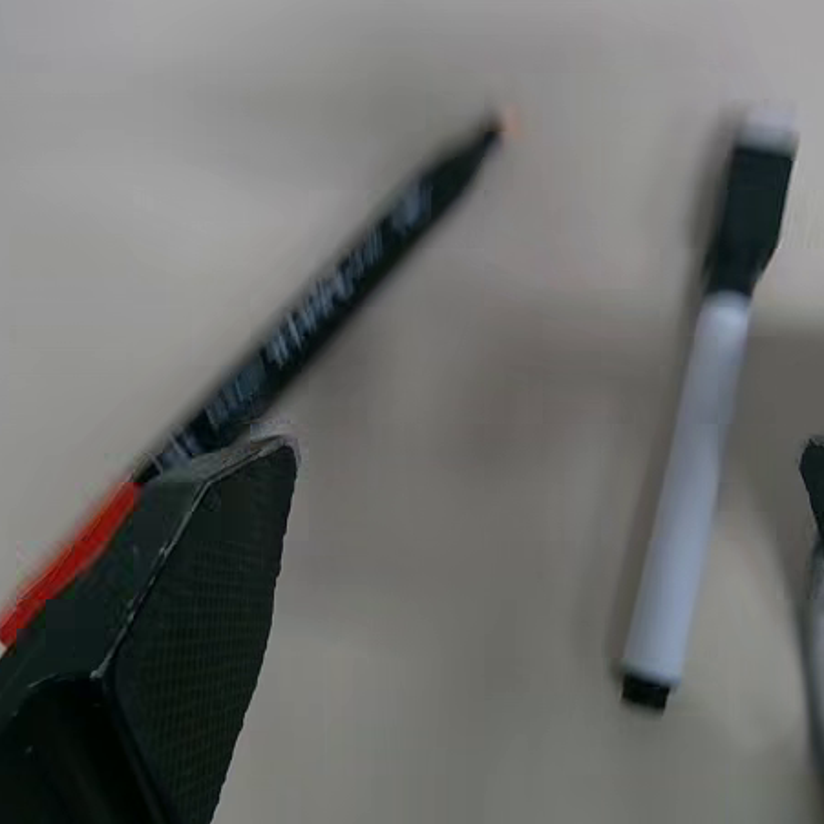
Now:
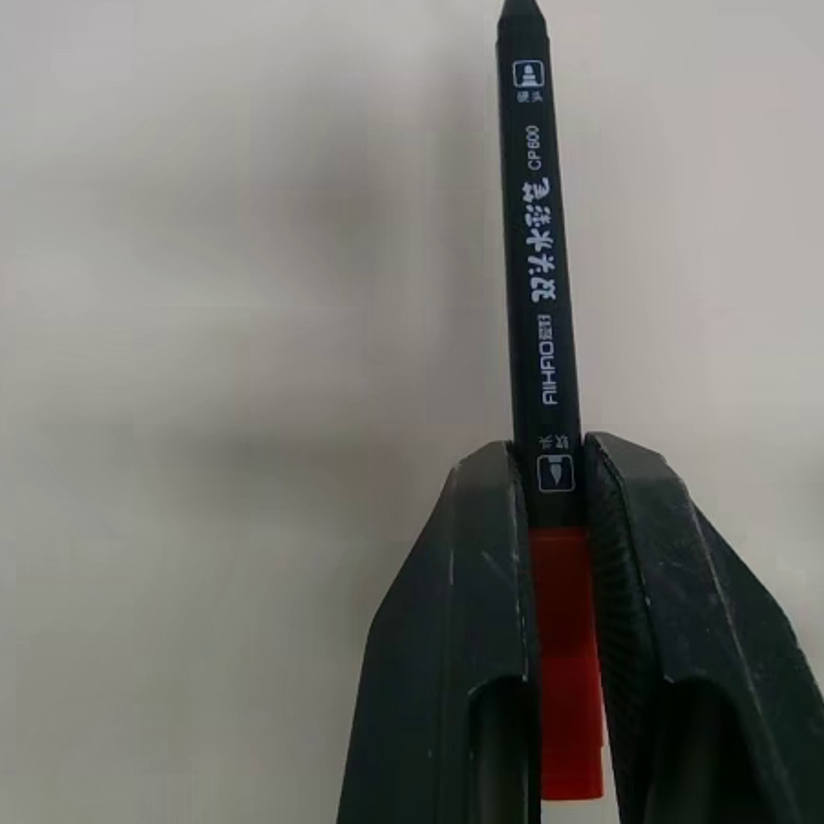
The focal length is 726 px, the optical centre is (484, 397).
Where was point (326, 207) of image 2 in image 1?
[280, 89]
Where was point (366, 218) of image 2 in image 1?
[314, 100]
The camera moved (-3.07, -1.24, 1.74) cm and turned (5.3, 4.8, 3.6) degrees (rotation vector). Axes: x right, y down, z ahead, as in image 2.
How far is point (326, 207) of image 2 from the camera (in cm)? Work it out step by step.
Match in image 1: (280, 89)
Lens distortion: small
Without the rotation = (280, 89) rotated by (-5.3, -4.8, -3.6) degrees = (204, 173)
Disparity in x = 204 - 326 = -122 px
Pixels from centre = 204 - 484 = -280 px
Depth = (focal length * move right - pixels from centre * move ahead) / disparity = (726 * (-3.07) - (-280) * 1.74) / (-122) = (-2228.82 - (-487.2)) / (-122) = -1741.62 / (-122) = 14.3 cm
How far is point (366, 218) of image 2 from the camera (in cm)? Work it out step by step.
Match in image 1: (314, 100)
Lens distortion: small
Without the rotation = (314, 100) rotated by (-5.3, -4.8, -3.6) degrees = (239, 183)
Disparity in x = 239 - 366 = -127 px
Pixels from centre = 239 - 484 = -245 px
Depth = (focal length * move right - pixels from centre * move ahead) / disparity = (726 * (-3.07) - (-245) * 1.74) / (-127) = (-2228.82 - (-426.3)) / (-127) = -1802.52 / (-127) = 14.2 cm
